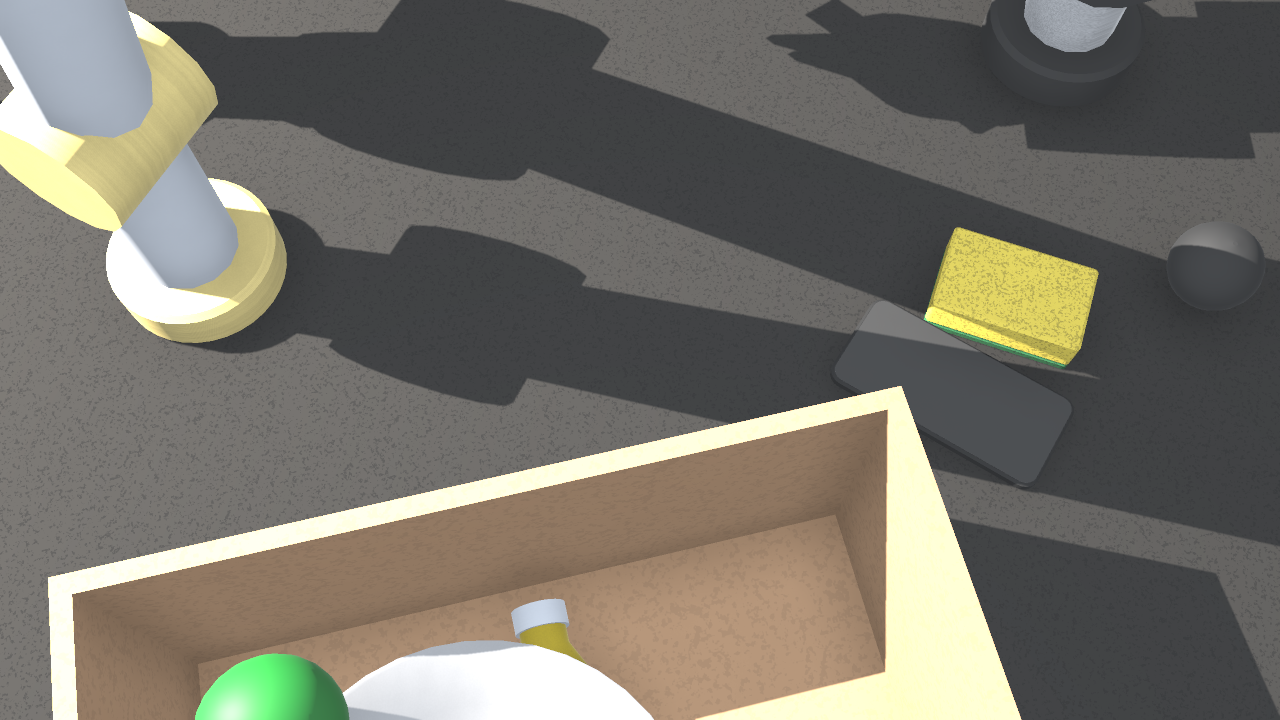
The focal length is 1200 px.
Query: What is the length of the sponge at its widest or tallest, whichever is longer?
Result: Roughly 95 millimetres
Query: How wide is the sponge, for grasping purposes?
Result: Roughly 66 millimetres
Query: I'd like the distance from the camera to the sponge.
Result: Roughly 750 millimetres
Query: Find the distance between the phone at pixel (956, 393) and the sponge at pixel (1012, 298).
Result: Roughly 69 millimetres
